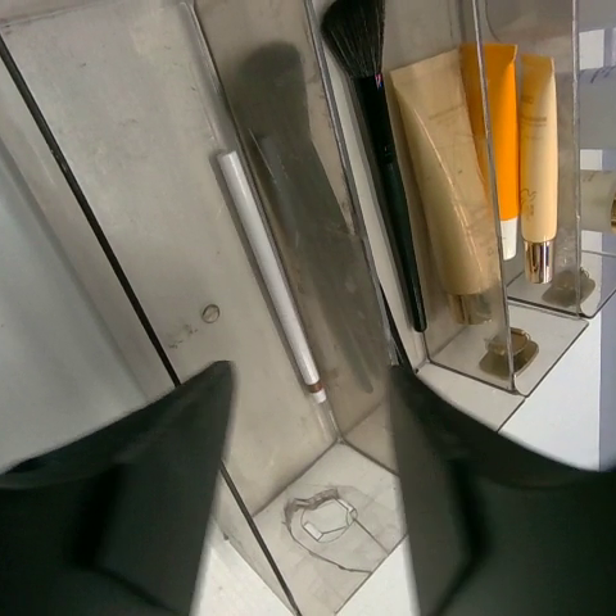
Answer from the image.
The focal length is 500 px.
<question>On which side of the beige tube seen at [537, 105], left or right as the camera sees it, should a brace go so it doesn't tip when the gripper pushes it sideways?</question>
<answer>Right</answer>
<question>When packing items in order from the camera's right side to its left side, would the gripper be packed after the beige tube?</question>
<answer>Yes</answer>
